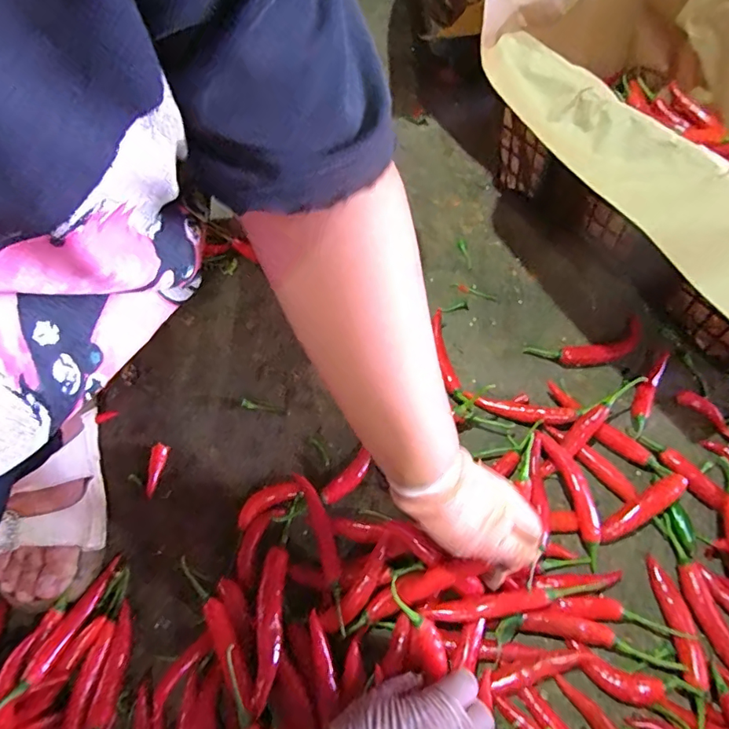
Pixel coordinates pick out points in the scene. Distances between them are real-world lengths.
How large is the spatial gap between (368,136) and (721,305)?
12.76 inches

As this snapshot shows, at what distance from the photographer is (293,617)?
44.5 centimetres

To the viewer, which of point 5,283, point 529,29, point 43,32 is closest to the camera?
point 43,32

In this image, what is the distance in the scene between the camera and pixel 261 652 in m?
0.421

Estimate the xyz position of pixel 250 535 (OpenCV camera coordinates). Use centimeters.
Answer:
(-11.4, 17.1, 48.8)

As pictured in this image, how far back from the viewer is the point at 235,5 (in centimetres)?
16.6

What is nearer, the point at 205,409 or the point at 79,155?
the point at 79,155

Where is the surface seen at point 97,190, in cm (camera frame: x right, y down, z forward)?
(-9.4, -6.1, 17.2)

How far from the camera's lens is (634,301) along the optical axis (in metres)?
0.609

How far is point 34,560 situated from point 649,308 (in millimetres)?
727

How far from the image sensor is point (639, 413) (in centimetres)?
52.4

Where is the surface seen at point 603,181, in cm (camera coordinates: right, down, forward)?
(21.8, -16.7, 44.5)

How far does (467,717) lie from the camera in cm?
34.4

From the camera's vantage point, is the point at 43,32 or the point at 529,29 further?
the point at 529,29

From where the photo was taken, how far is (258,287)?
66.4cm

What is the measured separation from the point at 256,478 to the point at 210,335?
8.03 inches

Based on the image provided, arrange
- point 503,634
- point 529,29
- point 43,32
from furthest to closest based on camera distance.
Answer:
point 529,29
point 503,634
point 43,32

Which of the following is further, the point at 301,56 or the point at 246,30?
the point at 301,56

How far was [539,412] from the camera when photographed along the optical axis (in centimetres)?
53.1

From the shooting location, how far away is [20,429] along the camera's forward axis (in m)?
0.225

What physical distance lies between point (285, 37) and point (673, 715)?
1.796 ft

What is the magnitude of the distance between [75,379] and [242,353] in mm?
360

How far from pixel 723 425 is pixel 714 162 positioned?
275 mm
